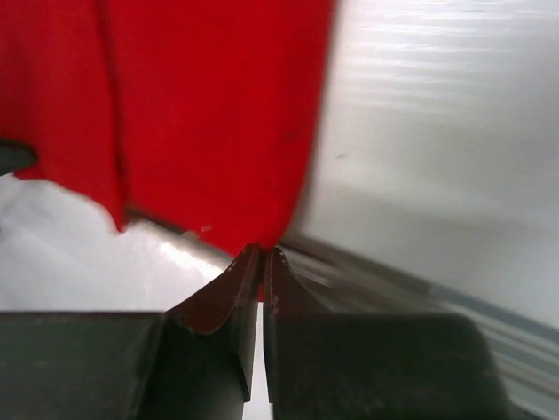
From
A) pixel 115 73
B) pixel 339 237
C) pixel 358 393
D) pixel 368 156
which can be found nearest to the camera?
pixel 358 393

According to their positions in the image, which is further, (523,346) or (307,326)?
(523,346)

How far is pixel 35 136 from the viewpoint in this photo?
9.35 inches

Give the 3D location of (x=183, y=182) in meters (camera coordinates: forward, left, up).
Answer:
(0.179, 0.050, 0.014)

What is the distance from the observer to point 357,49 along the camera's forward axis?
10.4 centimetres

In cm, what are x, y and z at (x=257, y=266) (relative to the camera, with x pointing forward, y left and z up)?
(13.0, 0.8, -2.1)

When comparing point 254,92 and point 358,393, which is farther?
point 254,92

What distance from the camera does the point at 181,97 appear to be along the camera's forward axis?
155 millimetres

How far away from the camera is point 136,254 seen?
248mm

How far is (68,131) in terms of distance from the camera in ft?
0.707

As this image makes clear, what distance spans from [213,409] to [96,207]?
0.218m

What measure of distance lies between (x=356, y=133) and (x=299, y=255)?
0.213ft

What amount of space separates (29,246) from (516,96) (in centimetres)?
46.0

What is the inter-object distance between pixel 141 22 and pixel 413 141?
12.4 cm

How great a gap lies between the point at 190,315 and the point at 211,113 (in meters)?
0.098

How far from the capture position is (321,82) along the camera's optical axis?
0.114 meters

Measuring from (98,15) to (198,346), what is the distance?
6.91 inches

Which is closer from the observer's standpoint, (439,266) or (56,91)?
(439,266)

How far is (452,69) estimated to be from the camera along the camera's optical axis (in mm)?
94

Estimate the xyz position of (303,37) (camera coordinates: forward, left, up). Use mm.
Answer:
(110, -7, 54)

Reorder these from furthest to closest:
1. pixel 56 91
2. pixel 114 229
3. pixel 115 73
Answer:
pixel 114 229 → pixel 56 91 → pixel 115 73

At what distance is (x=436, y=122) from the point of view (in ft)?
0.337

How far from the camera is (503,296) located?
11.9 cm
